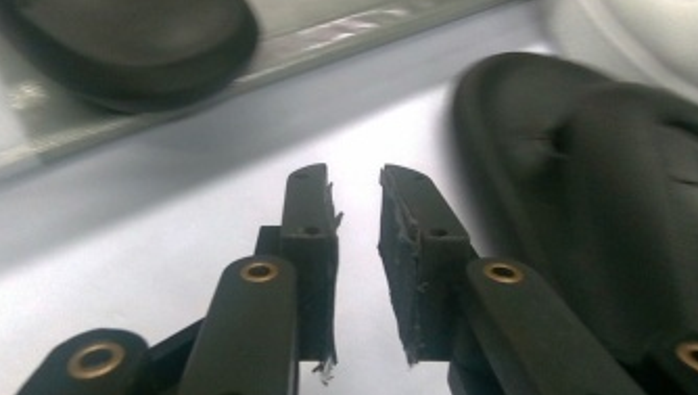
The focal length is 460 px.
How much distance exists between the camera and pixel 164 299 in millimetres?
145

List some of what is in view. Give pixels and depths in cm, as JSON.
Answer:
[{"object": "loose slipper", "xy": [617, 220], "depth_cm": 12.7}, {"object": "racked slipper", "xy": [122, 24], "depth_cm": 17.3}]

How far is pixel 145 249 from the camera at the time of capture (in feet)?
0.51

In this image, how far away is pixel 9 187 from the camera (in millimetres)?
159

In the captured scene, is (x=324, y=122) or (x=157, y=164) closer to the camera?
(x=157, y=164)

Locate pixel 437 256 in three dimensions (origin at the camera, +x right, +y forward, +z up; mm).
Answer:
(16, 82, -11)

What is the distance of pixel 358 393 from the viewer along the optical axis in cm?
13.8

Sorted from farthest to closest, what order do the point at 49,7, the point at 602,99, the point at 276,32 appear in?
the point at 276,32 > the point at 49,7 > the point at 602,99

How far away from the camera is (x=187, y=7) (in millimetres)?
185

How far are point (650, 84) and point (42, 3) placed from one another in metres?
0.27

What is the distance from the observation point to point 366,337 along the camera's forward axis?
0.490ft

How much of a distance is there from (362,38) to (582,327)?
20.5 centimetres

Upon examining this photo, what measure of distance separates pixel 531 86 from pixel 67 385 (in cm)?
20.8

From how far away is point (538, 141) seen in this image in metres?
0.19

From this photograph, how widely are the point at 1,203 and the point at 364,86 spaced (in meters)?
0.16

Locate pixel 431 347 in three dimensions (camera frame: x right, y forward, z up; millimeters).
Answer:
(15, 84, -28)

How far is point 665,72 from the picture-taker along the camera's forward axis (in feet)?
0.71

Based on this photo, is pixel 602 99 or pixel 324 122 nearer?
pixel 602 99
